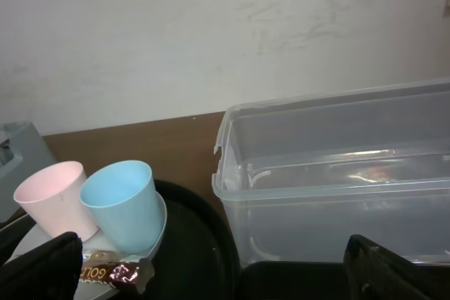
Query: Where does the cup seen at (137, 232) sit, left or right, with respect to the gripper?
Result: Left
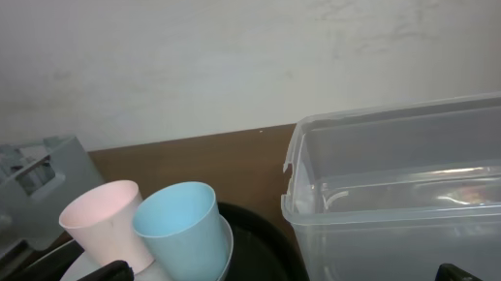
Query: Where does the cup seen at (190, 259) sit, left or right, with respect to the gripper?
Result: Left
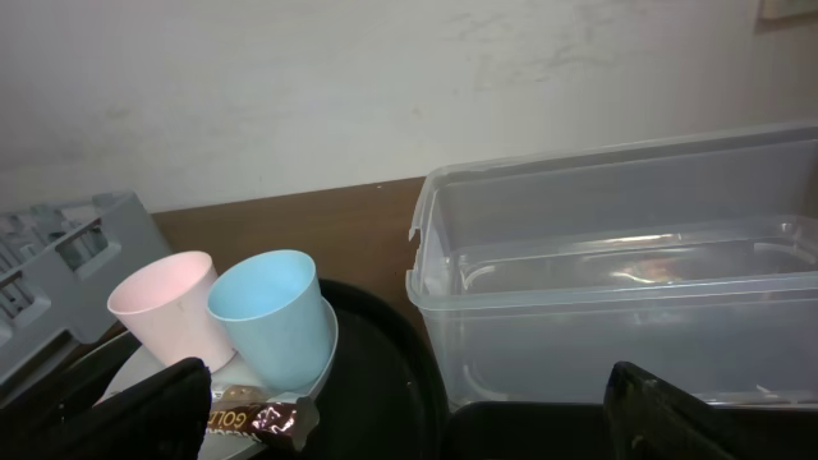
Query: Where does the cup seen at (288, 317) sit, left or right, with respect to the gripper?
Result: Left
